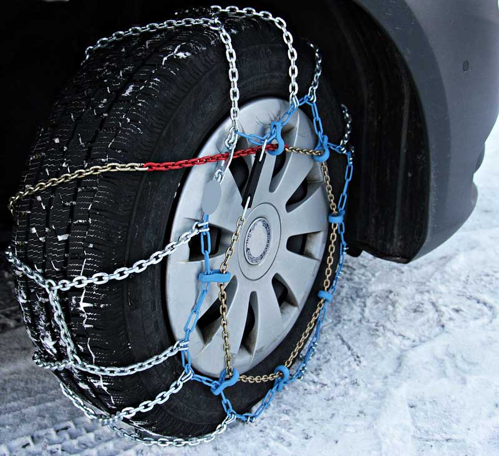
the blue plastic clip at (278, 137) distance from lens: 1314 millimeters
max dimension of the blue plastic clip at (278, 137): 52 millimeters
